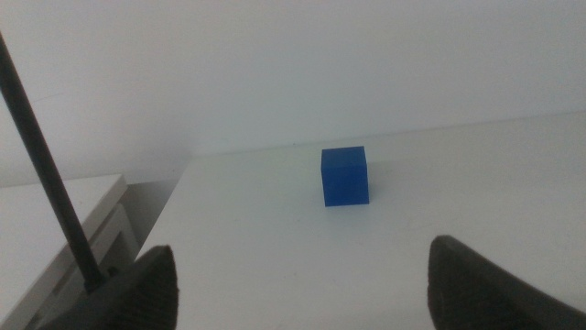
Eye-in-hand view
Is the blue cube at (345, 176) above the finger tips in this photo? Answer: Yes.
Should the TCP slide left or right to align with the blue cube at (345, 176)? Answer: right
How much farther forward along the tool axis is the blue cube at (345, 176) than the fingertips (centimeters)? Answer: Still 31.9 cm.
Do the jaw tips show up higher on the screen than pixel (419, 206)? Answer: No.
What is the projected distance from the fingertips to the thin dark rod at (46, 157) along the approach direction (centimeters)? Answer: Estimated 29.8 cm.
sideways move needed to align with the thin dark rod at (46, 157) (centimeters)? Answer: Probably 25.3 cm to the left.
